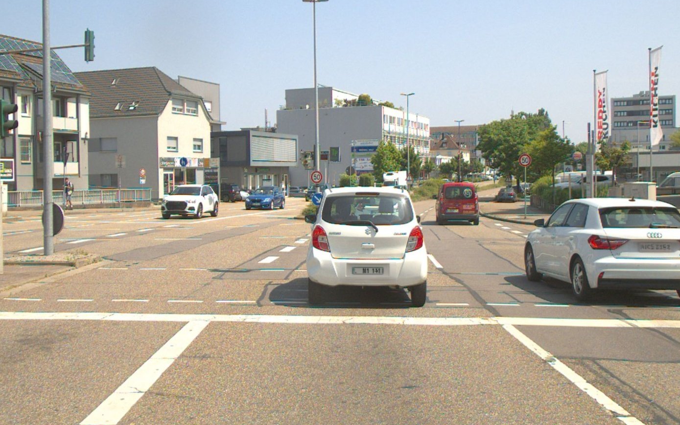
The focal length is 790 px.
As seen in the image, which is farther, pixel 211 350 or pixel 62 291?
pixel 62 291

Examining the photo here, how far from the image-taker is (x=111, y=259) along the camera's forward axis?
55.7 ft

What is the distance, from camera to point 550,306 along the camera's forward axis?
1056 cm

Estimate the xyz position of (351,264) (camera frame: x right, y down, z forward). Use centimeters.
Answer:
(14, 62, 982)

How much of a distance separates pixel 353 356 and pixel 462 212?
27.1 meters

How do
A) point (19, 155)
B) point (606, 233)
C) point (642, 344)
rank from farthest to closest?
1. point (19, 155)
2. point (606, 233)
3. point (642, 344)

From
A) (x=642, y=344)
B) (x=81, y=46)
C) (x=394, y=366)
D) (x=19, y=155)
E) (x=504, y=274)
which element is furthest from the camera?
(x=19, y=155)

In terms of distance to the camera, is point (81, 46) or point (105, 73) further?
point (105, 73)

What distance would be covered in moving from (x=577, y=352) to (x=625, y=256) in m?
3.29

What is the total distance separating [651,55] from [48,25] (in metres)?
28.2

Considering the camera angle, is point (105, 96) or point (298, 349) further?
point (105, 96)

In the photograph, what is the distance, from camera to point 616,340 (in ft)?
27.1

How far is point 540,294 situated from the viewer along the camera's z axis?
1193cm

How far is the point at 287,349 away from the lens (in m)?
7.73

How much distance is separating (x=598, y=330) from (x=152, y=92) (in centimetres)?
6921

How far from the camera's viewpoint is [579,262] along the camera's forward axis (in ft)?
37.4

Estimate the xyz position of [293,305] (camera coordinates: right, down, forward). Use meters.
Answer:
(-0.63, 1.17, 10.48)

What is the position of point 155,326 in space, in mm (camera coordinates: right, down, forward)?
(-2073, 1224, 8869)

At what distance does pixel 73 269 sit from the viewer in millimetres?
14595

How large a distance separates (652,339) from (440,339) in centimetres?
217

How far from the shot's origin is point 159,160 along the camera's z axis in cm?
7118

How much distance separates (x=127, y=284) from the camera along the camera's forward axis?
1258 cm

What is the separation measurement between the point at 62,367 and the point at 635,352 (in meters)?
5.30
